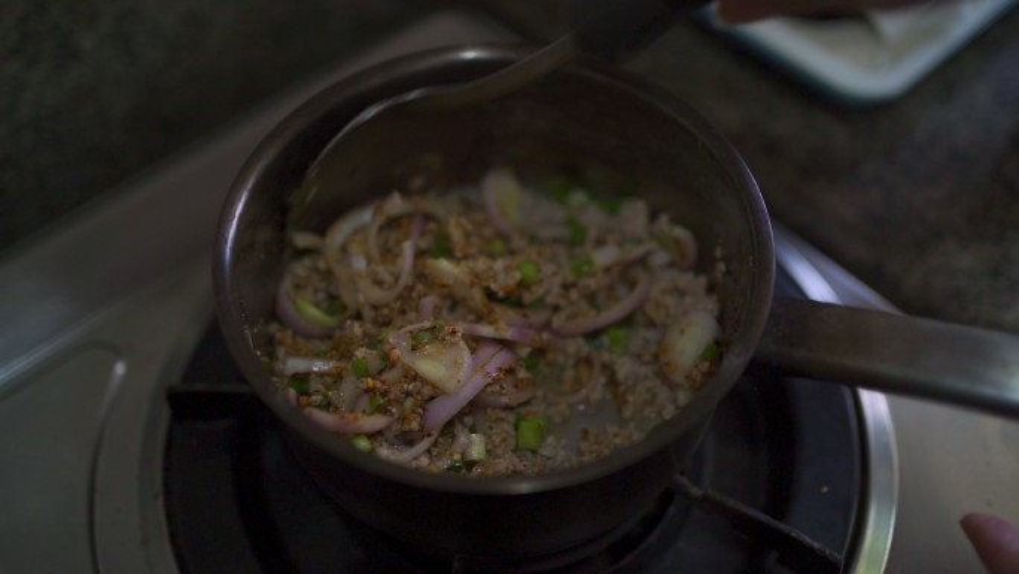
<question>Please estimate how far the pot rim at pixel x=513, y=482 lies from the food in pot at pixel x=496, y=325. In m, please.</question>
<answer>0.086 m</answer>
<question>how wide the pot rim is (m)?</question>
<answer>0.151 m</answer>
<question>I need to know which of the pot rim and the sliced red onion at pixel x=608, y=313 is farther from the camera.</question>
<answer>The sliced red onion</answer>
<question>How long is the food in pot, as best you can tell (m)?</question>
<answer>0.140 m</answer>
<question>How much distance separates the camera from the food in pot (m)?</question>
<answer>0.424 m</answer>
